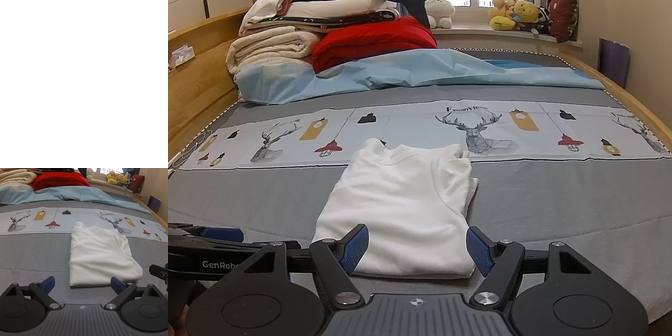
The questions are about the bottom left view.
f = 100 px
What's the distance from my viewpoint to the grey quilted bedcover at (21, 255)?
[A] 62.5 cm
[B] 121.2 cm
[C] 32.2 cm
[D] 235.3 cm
C
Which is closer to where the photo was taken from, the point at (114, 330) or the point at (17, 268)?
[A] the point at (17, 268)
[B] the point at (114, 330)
B
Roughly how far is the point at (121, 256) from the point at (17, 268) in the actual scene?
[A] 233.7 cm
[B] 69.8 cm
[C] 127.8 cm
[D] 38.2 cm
D
